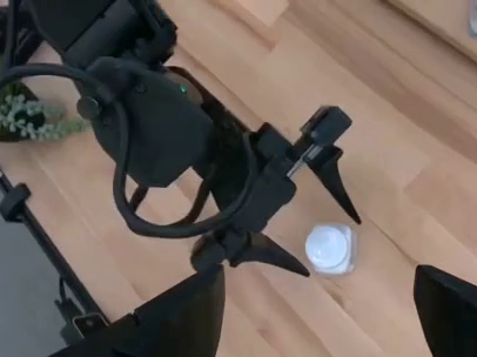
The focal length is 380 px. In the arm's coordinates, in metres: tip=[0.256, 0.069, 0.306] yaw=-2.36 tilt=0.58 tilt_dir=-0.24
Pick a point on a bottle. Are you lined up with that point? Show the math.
Bottle: at (328, 249)
Going straight down, the gripper lands at: (394, 267)
Gap right in the image ≈ -0.053 m
Gap up in the image ≈ 0.016 m
Image right, in the arm's axes = (cos(yaw), sin(yaw)) = (cos(-2.36), sin(-2.36)) = (-0.710, -0.704)
Image up, in the arm's axes = (-sin(yaw), cos(yaw)) = (0.704, -0.710)
Move = gap right × image right + gap up × image up = -0.053 × (-0.710, -0.704) + 0.016 × (0.704, -0.710) = (0.049, 0.026) m
Goal = tip + move = (0.256, 0.069) + (0.049, 0.026) = (0.305, 0.095) m
Length of the move = √(0.049² + 0.026²) = 0.055 m
Lined up (within 0.02 m)? 0.055 ≥ 0.02, so no
